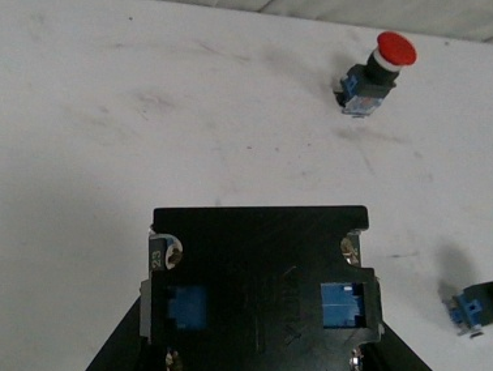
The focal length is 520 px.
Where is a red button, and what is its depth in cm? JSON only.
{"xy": [397, 50], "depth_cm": 43.7}
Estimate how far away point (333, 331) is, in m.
0.079
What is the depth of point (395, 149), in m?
0.481
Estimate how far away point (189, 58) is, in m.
0.454
